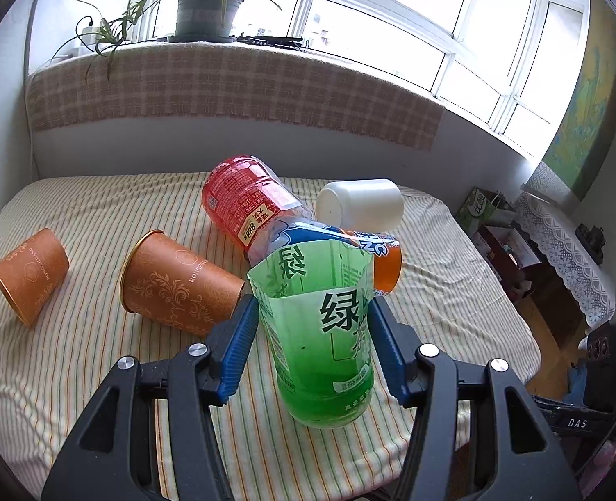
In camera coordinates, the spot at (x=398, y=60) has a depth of 0.997m.
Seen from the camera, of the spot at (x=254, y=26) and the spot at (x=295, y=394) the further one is the spot at (x=254, y=26).
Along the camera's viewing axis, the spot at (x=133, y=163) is 0.378m out.
